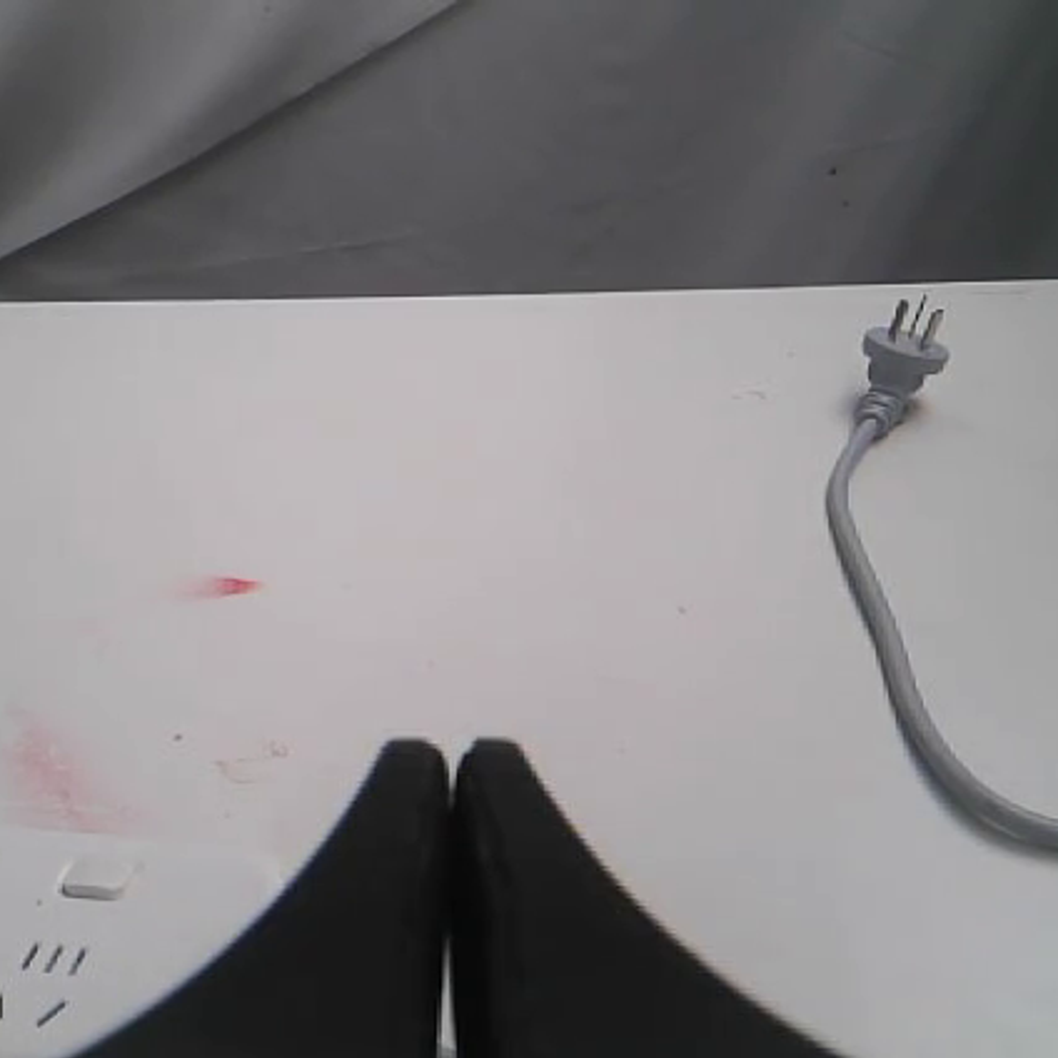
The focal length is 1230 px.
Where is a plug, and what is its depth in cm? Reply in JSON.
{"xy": [904, 355], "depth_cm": 50.7}
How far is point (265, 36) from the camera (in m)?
1.157
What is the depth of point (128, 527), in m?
0.515
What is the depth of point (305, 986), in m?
0.073
